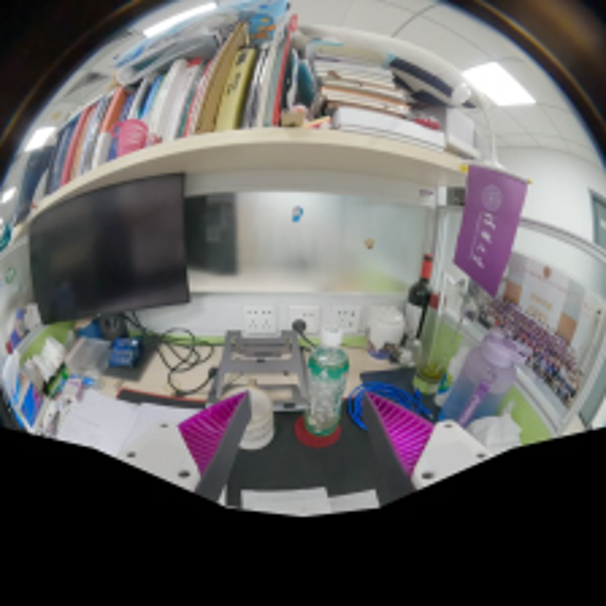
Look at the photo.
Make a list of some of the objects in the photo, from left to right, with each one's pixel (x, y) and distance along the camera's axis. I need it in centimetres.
- red round coaster: [320, 442]; 36.5 cm
- clear green plastic bottle: [328, 366]; 30.8 cm
- book: [353, 120]; 25.2 cm
- blue coiled cable: [393, 393]; 47.3 cm
- dark wine bottle: [420, 293]; 55.6 cm
- purple water bottle: [480, 388]; 26.5 cm

